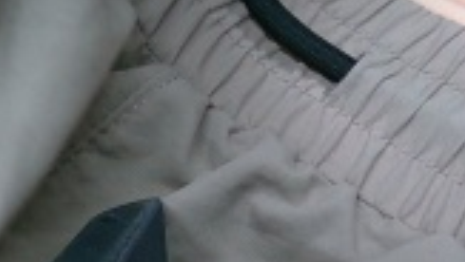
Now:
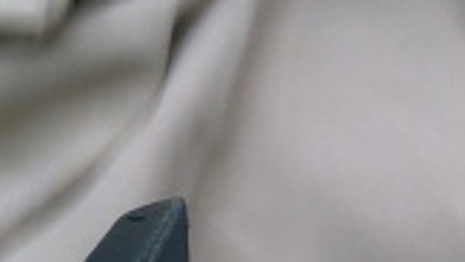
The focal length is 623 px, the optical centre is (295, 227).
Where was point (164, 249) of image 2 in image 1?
on the gripper
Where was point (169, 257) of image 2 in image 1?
on the gripper
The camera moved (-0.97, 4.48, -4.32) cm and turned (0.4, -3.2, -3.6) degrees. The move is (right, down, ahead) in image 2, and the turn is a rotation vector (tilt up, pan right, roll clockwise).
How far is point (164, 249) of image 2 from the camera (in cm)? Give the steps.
In image 1: it moves with the camera, so can't triangulate
Depth ≈ 8.6 cm
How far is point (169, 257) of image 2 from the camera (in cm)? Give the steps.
In image 1: it moves with the camera, so can't triangulate
Depth ≈ 8.9 cm
